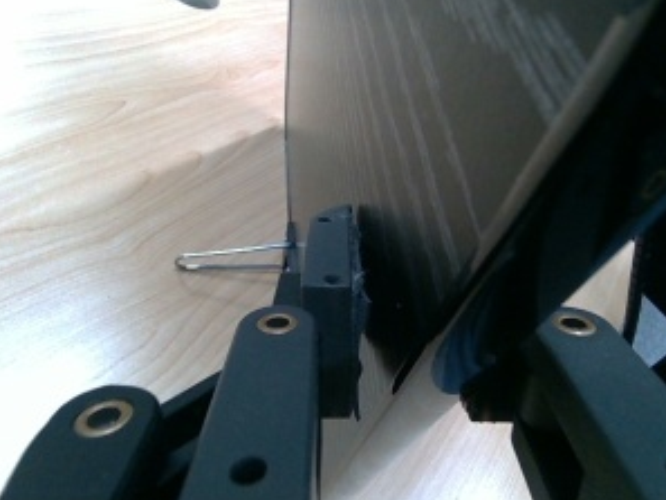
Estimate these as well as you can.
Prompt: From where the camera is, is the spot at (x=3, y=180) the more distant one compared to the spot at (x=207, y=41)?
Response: No.

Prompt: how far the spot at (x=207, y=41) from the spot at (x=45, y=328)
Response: I'd say 0.292 metres.

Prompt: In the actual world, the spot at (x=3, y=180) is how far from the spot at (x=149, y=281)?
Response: I get 0.103 metres.

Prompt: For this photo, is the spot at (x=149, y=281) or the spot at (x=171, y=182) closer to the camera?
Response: The spot at (x=149, y=281) is in front.

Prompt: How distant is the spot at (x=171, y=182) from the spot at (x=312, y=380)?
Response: ~0.296 metres

